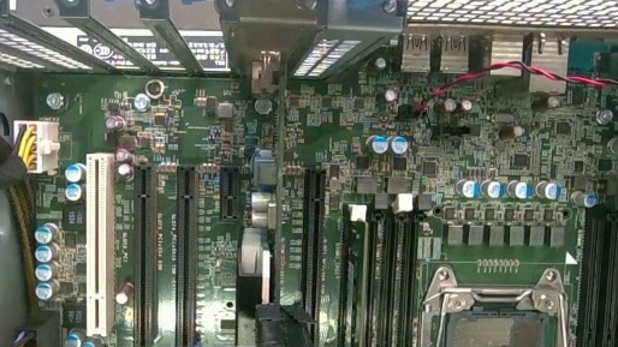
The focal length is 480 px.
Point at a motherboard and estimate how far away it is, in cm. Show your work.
Pixel: (416, 216)
Opposite edges: (38, 213), (583, 238)
Span in the image = sqrt((583 - 38)^2 + (238 - 213)^2) = 546 px
True span: about 27.3 cm
Depth = focal length * true span / span in the image = 480 * 27.3 / 546 = 24.0 cm
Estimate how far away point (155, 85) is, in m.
0.228
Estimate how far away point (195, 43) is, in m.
0.163
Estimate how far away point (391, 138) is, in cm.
23.2
